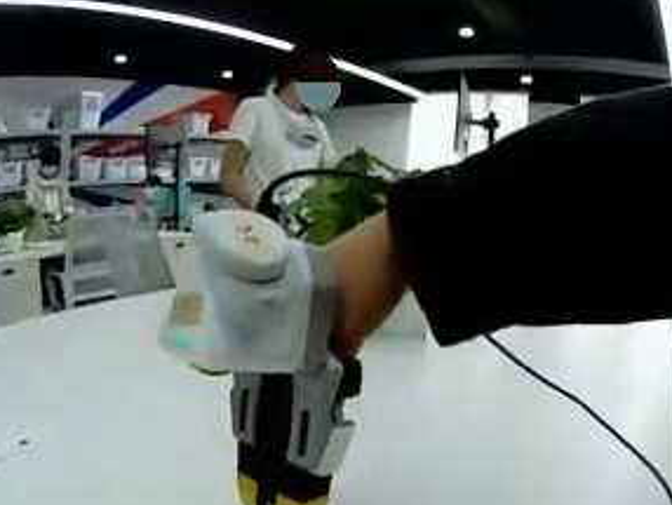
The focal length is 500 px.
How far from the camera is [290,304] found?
8.74 inches

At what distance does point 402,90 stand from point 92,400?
567.5 centimetres

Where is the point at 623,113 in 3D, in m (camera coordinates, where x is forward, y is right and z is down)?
(0.222, 0.143, -0.082)

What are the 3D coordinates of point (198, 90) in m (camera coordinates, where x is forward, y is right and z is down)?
(5.738, -1.670, -2.049)

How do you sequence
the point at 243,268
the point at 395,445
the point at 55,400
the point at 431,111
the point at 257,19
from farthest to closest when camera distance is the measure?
1. the point at 431,111
2. the point at 257,19
3. the point at 55,400
4. the point at 395,445
5. the point at 243,268

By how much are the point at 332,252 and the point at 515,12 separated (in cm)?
441.7

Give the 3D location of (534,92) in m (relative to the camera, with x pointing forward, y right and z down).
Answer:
(5.166, 2.137, -1.931)

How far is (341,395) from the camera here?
25.2 cm

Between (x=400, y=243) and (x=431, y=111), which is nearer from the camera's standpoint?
(x=400, y=243)

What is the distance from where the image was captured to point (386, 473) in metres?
0.419

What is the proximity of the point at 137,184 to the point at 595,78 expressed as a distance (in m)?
4.992

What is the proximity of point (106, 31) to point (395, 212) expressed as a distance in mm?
5562

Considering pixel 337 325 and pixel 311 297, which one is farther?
pixel 337 325

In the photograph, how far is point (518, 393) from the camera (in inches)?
24.97

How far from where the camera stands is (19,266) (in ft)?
8.054

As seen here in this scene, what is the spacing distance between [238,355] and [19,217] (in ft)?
11.790

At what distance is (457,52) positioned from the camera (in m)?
4.768

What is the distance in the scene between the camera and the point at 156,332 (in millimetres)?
875

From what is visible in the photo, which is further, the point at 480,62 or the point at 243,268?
the point at 480,62

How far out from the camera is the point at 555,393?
0.639m

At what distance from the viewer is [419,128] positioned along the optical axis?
5774 mm

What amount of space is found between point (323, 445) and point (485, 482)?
235 mm

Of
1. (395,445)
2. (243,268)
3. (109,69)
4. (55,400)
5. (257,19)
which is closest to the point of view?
(243,268)
